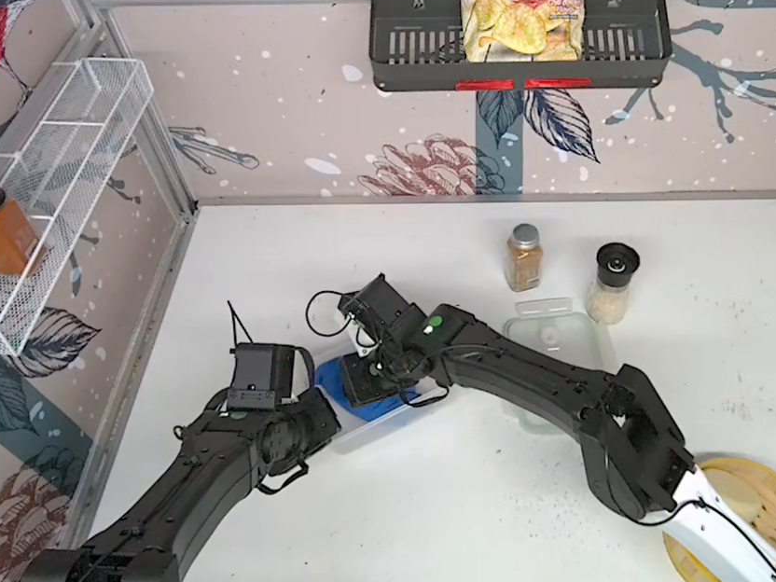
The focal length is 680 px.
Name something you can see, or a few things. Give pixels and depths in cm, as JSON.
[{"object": "brown spice jar", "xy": [524, 255], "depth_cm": 104.0}, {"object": "white wire mesh shelf", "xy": [55, 160], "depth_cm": 85.3}, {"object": "black cap salt shaker", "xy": [616, 263], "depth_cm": 98.8}]
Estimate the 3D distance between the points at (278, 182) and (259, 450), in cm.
71.5
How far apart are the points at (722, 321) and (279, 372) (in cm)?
69.1
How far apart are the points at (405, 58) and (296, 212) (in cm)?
40.0
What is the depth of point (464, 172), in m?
1.253
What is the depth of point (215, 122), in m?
1.160
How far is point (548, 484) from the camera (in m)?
0.898
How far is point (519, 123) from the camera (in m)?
1.180
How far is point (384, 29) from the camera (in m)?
0.960
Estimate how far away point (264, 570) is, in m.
0.829
